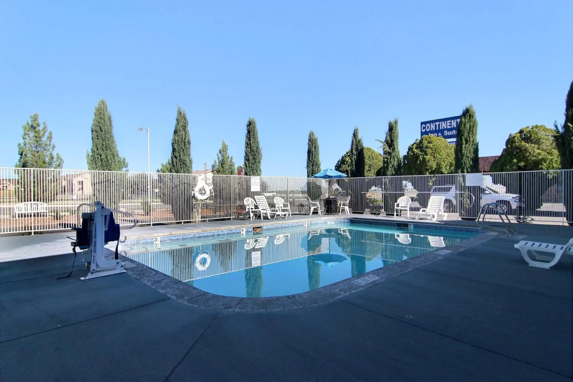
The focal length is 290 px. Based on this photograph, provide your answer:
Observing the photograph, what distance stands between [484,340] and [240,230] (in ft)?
26.3

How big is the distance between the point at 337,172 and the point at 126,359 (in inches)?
542

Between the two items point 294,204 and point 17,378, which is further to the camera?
point 294,204

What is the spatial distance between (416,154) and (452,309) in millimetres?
15980

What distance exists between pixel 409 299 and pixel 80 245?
13.4 feet

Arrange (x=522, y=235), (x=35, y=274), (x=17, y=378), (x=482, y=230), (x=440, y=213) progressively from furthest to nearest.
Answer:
(x=440, y=213) → (x=482, y=230) → (x=522, y=235) → (x=35, y=274) → (x=17, y=378)

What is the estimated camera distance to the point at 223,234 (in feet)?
29.8

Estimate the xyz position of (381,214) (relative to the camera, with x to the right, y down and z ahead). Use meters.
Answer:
(4.48, 1.09, 13.75)

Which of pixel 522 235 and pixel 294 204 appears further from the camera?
pixel 294 204

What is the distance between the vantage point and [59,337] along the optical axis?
213 centimetres

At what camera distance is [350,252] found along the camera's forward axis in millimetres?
7172

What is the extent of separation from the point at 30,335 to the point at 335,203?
1301cm

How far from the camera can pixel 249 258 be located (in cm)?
644

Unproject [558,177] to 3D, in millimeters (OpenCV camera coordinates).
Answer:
(9015, -433, 9633)

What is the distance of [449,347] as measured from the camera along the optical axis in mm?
1957

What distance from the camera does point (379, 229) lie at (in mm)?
10992

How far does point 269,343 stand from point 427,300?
170cm

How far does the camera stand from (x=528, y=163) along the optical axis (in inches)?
566

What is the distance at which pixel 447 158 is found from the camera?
16.6m

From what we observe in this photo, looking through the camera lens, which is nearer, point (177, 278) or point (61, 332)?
point (61, 332)

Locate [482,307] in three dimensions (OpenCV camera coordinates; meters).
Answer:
(1.79, 1.06, 2.66)

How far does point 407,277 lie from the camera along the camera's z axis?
3.62m

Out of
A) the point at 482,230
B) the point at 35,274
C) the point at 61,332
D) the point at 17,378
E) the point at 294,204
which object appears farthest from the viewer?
the point at 294,204
